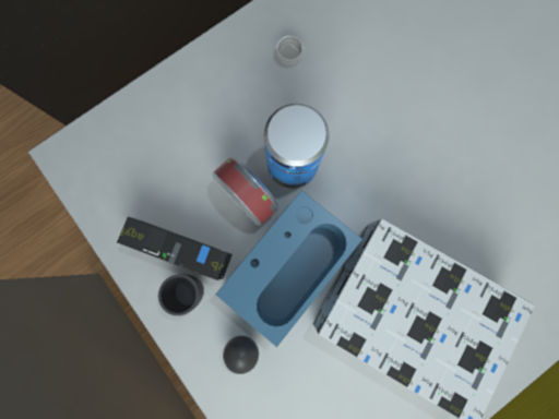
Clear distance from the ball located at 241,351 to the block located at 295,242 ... 1.9 centimetres
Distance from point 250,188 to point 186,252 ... 10.8 centimetres
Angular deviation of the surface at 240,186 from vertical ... 89 deg
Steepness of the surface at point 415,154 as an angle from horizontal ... 0 deg
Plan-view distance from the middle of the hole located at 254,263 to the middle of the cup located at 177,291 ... 9.3 centimetres
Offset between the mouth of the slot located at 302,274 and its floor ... 5.0 centimetres
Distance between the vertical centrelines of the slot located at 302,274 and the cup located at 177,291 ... 14.0 centimetres
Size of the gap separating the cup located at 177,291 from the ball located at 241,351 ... 5.5 centimetres
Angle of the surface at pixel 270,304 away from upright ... 90 deg
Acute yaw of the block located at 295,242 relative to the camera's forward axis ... 40 deg
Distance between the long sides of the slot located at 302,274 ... 4.4 centimetres
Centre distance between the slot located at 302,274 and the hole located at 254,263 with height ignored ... 5.4 centimetres
